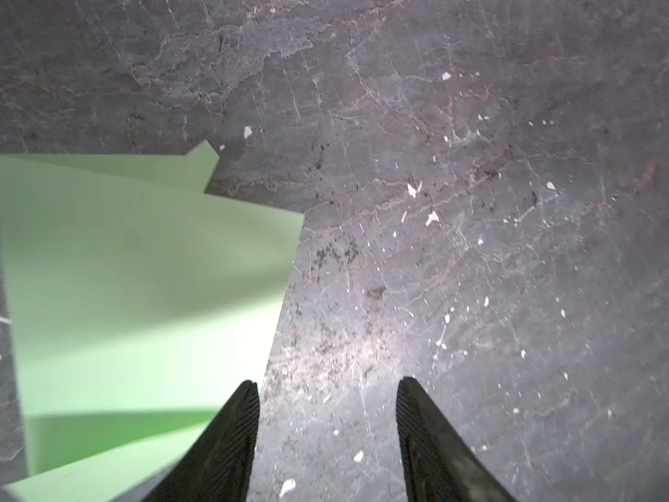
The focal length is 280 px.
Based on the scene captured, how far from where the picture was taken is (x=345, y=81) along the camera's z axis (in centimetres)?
16.7

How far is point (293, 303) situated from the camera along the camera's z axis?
0.178 metres

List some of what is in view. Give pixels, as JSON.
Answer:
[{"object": "plane", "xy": [136, 283]}]

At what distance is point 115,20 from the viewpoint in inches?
5.14

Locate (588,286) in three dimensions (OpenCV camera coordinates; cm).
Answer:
(22.4, 2.9, 25.5)

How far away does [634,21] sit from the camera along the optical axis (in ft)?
0.751

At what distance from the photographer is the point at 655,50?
0.240 meters

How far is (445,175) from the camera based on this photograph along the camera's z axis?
197mm

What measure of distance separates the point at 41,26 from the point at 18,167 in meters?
0.063

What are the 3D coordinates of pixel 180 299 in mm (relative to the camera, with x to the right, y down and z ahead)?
(-87, 25, 158)

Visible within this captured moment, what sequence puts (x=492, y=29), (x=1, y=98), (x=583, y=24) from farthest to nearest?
(x=583, y=24) → (x=492, y=29) → (x=1, y=98)

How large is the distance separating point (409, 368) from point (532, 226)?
14.4 centimetres

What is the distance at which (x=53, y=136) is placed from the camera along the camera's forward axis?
13.1cm

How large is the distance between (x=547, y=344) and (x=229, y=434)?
276mm

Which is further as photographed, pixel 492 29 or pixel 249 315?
pixel 492 29

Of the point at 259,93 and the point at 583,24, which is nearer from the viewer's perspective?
the point at 259,93

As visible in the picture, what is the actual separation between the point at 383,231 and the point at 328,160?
0.057 m

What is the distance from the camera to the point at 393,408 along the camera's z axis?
8.33 inches
